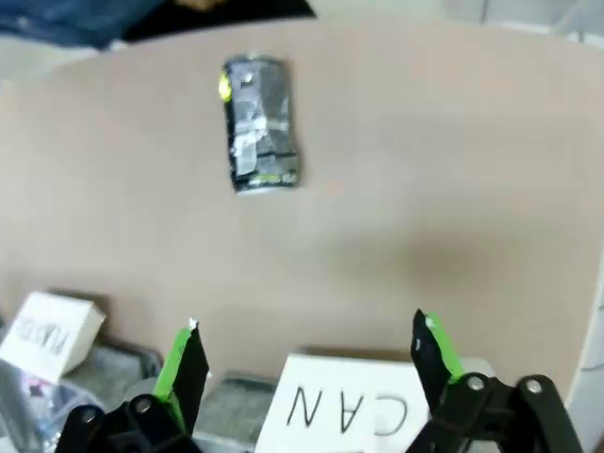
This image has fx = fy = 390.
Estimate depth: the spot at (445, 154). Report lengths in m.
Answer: 0.303 m
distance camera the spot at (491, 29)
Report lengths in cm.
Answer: 27.8 cm
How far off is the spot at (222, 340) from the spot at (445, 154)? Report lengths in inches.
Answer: 10.8 in
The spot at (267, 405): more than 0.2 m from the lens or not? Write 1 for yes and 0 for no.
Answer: 1
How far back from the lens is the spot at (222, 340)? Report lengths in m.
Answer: 0.376 m
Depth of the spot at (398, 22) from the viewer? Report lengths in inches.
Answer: 11.8 in
